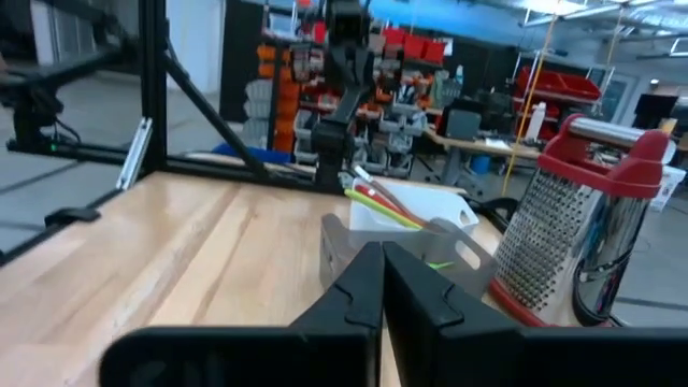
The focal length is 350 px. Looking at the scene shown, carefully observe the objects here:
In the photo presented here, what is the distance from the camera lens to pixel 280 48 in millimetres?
2453

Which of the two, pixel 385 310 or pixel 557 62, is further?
pixel 557 62

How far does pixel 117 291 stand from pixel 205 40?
481.9cm

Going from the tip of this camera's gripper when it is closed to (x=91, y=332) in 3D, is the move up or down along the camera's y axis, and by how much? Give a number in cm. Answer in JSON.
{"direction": "down", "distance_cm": 11.0}

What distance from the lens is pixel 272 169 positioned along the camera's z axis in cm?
78.1

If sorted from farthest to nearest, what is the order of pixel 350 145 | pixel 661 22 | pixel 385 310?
pixel 661 22
pixel 350 145
pixel 385 310

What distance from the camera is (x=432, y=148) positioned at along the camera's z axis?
3200 mm

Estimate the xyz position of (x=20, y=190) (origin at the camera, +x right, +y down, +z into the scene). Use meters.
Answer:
(-2.092, -0.027, 2.230)

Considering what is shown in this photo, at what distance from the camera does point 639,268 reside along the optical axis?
8.672 feet

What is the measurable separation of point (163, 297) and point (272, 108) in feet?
7.639

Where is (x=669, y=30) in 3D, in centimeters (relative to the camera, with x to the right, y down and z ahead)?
(386.9, -196.5, 415.1)

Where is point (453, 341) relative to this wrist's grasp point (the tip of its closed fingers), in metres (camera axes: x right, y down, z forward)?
(0.006, 0.003, -0.057)

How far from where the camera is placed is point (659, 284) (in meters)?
2.451

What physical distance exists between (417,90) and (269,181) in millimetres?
1742

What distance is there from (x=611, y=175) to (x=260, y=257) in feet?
1.407

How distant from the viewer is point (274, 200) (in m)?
0.683

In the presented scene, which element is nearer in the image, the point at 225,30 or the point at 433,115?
the point at 433,115

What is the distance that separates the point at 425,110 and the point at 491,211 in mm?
1690

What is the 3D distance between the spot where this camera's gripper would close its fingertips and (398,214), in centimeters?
43.1

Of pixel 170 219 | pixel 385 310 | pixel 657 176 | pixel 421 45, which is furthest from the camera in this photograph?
pixel 421 45

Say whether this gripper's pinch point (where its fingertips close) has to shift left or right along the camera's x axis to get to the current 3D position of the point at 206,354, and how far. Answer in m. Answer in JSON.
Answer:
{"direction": "left", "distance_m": 0.025}

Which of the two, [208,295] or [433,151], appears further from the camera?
[433,151]

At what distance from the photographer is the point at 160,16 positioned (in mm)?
629

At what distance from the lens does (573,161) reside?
443 mm

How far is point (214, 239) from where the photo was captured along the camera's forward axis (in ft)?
1.680

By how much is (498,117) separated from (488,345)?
289.1cm

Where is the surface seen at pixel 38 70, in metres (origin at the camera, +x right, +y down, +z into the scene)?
(-0.587, -0.238, 0.661)
